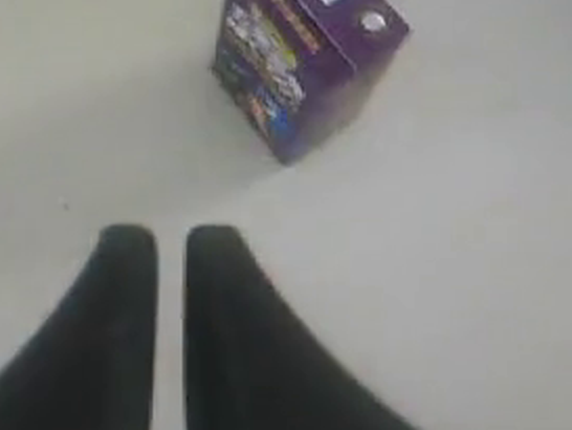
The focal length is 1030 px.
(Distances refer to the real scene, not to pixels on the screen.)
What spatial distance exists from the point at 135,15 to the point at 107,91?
3.2 cm

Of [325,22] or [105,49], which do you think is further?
[105,49]

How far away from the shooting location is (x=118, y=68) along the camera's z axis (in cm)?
37.6

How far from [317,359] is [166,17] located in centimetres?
30.7

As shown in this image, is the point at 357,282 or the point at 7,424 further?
the point at 357,282

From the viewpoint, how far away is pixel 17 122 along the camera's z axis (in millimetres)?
366

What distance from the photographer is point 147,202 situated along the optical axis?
1.194 feet

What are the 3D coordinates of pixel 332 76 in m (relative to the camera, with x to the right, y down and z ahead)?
(0.013, -0.039, 0.294)

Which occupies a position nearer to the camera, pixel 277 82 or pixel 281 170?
pixel 277 82

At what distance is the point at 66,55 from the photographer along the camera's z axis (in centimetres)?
37.5

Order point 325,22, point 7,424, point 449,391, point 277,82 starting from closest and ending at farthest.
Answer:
point 7,424
point 325,22
point 277,82
point 449,391

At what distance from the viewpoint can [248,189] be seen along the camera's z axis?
369 millimetres

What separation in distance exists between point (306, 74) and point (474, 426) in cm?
13.3

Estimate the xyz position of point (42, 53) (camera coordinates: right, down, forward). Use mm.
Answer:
(-90, -59, 374)

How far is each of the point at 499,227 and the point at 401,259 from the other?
0.037 metres

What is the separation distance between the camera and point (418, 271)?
0.368 meters

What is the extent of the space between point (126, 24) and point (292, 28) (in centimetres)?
10.7

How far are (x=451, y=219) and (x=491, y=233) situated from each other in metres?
0.014

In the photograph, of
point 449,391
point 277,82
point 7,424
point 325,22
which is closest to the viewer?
point 7,424

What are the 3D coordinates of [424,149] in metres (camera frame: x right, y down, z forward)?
(0.050, -0.024, 0.379)

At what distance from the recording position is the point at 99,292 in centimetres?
10.0

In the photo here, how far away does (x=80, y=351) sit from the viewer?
89 mm

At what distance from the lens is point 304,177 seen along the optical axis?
1.221 feet
